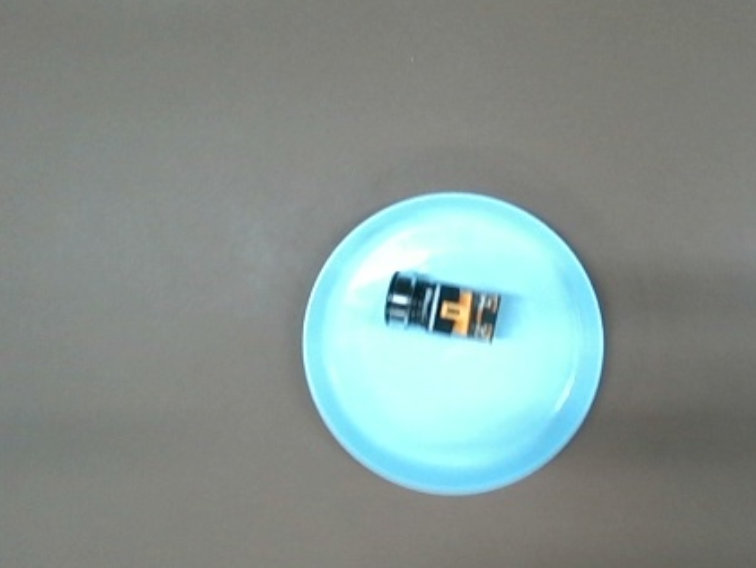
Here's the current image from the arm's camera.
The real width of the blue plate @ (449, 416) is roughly 186 millimetres.
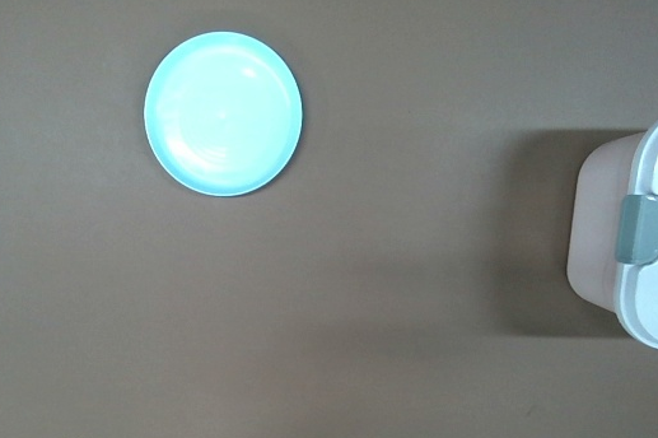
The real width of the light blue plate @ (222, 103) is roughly 186 millimetres.
